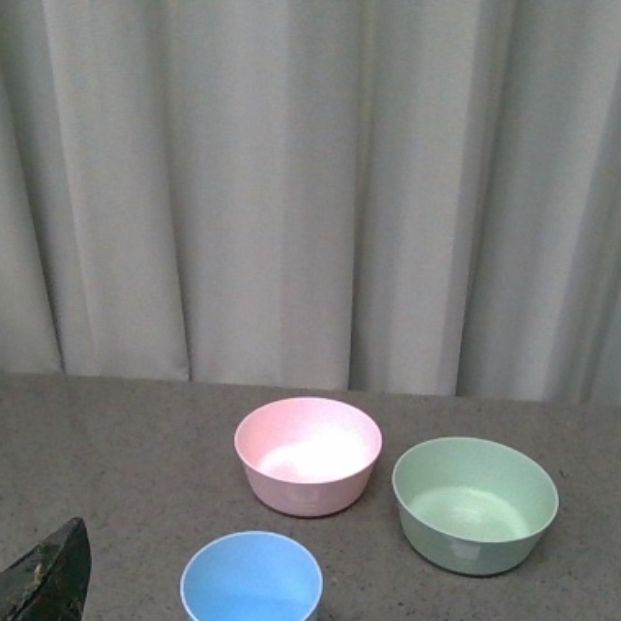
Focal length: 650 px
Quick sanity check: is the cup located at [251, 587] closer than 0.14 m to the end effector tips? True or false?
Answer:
false
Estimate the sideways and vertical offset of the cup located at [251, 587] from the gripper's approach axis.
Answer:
0.033 m to the left / 0.236 m down
